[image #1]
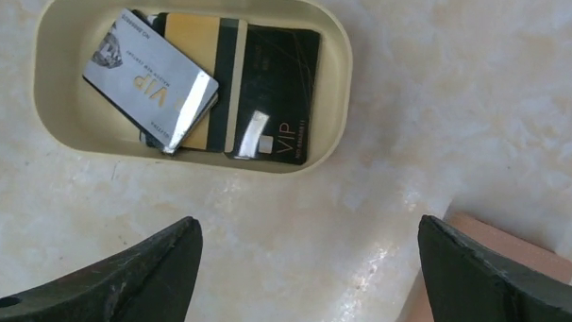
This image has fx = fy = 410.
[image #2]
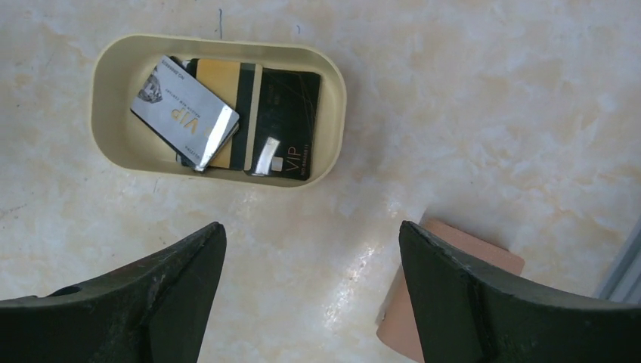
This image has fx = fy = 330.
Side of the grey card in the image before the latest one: left.
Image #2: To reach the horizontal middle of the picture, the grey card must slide right.
